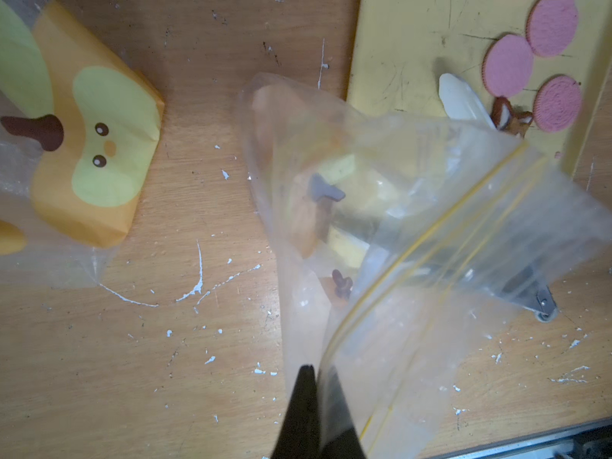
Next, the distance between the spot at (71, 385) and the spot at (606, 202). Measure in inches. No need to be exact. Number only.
22
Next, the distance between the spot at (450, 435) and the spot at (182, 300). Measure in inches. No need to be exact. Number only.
14
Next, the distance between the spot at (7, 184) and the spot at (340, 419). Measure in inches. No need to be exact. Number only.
8
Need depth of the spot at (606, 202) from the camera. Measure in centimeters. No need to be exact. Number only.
26
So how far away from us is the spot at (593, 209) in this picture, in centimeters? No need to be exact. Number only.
25
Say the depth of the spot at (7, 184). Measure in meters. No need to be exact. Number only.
0.14
